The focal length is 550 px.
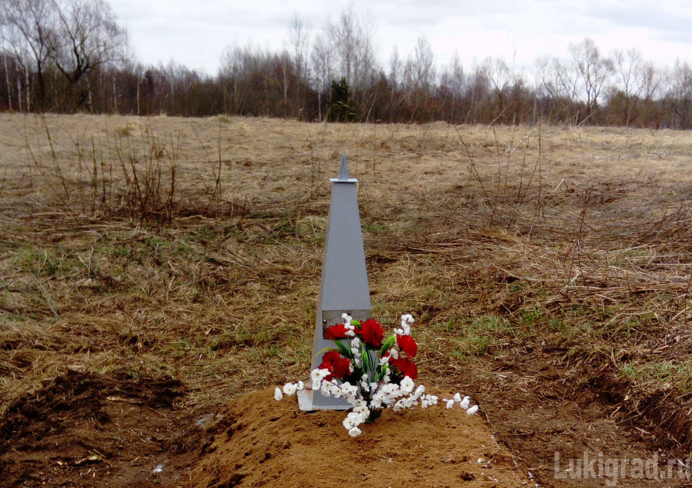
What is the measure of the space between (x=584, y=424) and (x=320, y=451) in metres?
1.53

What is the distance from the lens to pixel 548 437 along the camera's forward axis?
2793 mm

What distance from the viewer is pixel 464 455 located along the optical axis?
2.20 meters

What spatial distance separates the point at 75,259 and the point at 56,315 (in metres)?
1.23

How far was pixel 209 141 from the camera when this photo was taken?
12.5 metres

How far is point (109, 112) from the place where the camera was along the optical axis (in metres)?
21.1

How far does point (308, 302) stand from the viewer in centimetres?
521

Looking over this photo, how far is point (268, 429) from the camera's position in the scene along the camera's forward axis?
2568 mm

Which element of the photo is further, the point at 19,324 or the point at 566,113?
the point at 566,113

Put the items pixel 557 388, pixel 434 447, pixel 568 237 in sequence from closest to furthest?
pixel 434 447
pixel 557 388
pixel 568 237

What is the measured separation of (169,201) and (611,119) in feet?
63.4

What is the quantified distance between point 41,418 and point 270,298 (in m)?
2.54

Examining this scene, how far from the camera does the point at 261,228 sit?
717 centimetres

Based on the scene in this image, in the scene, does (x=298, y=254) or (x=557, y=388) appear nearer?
(x=557, y=388)

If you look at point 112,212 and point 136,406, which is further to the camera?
point 112,212

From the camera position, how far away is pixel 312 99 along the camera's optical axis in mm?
27922

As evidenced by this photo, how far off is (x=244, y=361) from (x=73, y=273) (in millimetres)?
2546

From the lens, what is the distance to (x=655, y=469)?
8.10 ft

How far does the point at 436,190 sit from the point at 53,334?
6005 mm

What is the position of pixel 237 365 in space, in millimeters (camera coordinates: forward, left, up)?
(4051, 798, -892)

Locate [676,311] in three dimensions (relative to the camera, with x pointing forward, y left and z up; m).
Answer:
(3.80, -2.27, -0.47)

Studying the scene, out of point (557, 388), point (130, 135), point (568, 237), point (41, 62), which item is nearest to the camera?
point (557, 388)

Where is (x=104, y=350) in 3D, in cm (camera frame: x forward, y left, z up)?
(419, 183, -81)
